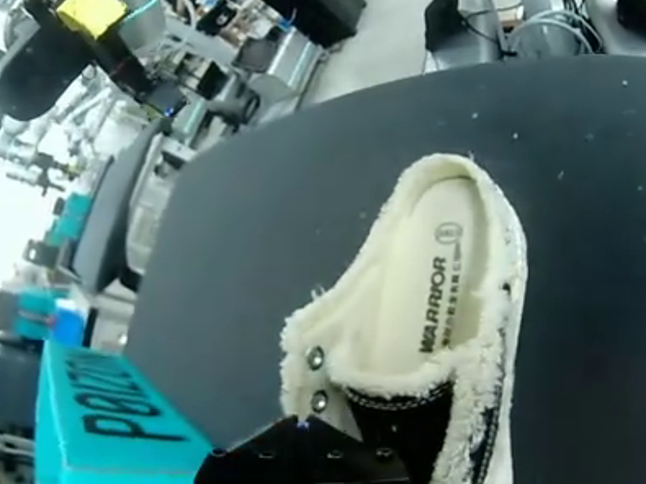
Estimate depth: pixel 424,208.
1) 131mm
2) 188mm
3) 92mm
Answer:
2)
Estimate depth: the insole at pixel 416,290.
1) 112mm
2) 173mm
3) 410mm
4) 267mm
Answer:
2)
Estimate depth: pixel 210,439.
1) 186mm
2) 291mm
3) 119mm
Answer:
2)
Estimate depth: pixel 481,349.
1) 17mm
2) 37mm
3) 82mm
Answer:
3)
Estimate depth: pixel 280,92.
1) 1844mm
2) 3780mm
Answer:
1)
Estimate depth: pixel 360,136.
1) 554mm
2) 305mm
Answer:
2)
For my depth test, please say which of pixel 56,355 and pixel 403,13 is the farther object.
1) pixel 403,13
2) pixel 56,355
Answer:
1)
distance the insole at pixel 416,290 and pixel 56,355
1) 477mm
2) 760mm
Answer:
1)
